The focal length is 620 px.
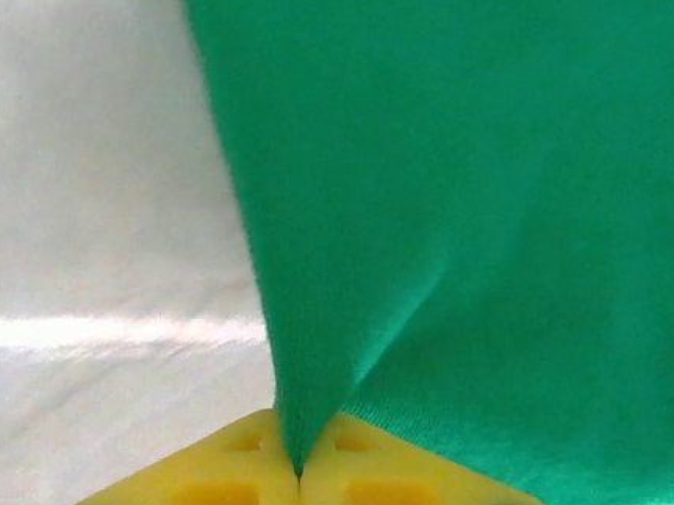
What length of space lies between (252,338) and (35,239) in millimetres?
69

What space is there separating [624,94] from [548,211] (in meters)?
0.05

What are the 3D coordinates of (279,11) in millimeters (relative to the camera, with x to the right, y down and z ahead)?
(-15, -62, 154)

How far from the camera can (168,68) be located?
0.15 metres

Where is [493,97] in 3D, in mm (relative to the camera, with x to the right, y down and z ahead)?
(46, -46, 182)

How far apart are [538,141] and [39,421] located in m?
0.17

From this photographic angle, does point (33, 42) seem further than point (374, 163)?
No

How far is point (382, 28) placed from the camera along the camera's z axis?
164 mm

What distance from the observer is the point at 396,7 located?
0.16 metres

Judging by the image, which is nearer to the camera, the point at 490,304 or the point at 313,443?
the point at 313,443

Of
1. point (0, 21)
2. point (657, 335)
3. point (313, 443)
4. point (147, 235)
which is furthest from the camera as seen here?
point (657, 335)

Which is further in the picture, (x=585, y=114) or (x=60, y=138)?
(x=585, y=114)

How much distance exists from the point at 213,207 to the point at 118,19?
0.181ft

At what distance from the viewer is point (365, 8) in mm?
161

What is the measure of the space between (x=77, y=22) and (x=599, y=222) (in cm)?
16.6

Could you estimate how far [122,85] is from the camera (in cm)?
15.2

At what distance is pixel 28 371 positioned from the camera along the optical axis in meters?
0.16

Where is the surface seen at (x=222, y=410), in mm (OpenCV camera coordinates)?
(-35, 49, 190)

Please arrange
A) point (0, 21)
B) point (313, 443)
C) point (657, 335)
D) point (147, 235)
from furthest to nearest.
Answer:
point (657, 335) → point (147, 235) → point (0, 21) → point (313, 443)

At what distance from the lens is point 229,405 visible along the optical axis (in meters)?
0.19

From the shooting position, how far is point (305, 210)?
0.530ft

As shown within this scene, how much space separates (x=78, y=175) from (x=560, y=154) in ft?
0.47

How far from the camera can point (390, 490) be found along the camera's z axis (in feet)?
0.24
